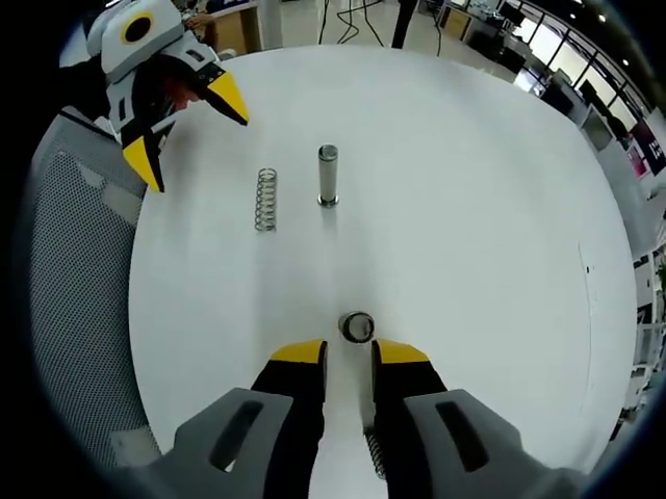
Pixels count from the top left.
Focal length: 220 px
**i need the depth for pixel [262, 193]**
I'd estimate 17.2 cm.

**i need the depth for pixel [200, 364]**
I'd estimate 12.3 cm.

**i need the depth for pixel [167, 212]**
I'd estimate 16.4 cm.

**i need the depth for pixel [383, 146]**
I'd estimate 19.9 cm.

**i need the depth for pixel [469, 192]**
I'd estimate 18.8 cm.

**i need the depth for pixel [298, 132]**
I'd estimate 20.0 cm.

